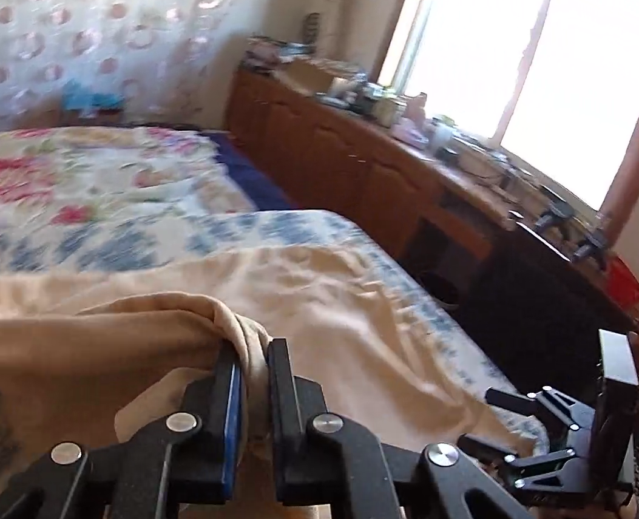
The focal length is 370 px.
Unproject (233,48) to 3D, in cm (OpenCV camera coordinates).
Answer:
(-47.3, -127.5, 197.3)

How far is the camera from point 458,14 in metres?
1.584

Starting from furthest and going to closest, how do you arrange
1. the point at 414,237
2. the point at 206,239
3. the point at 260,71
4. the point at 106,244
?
the point at 260,71 > the point at 414,237 > the point at 206,239 > the point at 106,244

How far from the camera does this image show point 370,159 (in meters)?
1.571

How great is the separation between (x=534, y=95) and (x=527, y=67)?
0.462 feet

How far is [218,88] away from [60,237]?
2.075 m

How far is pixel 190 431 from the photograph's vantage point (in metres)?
0.065

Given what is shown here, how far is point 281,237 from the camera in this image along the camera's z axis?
0.470m

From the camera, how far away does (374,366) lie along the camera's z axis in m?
0.334

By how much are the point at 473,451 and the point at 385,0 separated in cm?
218.6

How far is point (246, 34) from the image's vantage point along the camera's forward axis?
1963 millimetres

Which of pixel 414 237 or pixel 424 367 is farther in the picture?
pixel 414 237

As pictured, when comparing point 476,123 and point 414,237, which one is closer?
point 414,237

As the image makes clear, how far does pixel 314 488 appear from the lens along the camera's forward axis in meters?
0.062

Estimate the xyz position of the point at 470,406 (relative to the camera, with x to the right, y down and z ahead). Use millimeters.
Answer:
(152, 139, 326)

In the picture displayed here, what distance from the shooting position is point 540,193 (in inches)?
54.18

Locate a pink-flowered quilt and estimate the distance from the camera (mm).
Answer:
(22, 179), 769 mm

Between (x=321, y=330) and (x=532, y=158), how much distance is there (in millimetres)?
1652

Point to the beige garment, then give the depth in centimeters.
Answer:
(119, 337), 12.5 centimeters
